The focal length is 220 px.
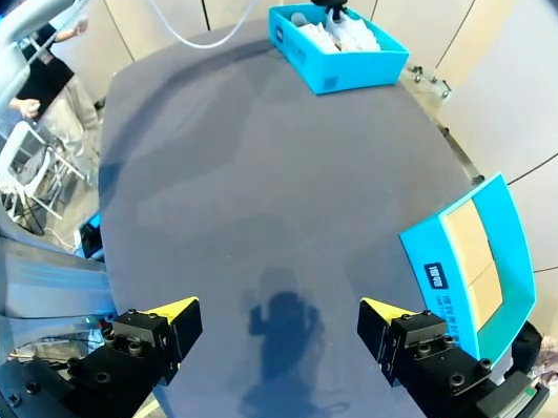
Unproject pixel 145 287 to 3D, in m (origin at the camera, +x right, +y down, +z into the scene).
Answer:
(-0.284, 0.161, 0.386)

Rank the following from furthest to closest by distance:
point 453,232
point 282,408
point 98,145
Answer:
1. point 98,145
2. point 453,232
3. point 282,408

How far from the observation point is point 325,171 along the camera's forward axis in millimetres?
465

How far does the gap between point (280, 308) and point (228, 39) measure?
0.900 m

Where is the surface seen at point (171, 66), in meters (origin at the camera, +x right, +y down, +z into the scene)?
(-0.381, -0.516, 0.605)

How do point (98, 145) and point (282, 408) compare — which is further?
point (98, 145)

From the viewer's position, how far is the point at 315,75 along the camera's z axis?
48.5cm

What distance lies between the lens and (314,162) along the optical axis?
472 mm

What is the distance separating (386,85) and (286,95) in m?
0.333

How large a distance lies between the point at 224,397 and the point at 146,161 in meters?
0.573

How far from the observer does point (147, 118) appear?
20.71 inches

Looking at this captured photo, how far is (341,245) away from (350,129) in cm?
28.6

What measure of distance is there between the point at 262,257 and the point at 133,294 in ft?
0.984

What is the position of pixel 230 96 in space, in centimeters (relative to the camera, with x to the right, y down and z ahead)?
(-13.1, -30.9, 53.8)

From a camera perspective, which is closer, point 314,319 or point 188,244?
point 314,319

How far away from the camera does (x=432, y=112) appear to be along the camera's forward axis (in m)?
1.553

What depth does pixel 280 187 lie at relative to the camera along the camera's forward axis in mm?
453

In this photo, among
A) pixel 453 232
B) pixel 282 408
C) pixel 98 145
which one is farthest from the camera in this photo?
pixel 98 145

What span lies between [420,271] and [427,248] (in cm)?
6.8

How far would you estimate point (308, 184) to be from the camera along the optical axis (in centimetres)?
45.5

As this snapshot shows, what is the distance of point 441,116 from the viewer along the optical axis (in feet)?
4.428

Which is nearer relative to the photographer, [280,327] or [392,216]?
[280,327]

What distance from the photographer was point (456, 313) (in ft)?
0.894
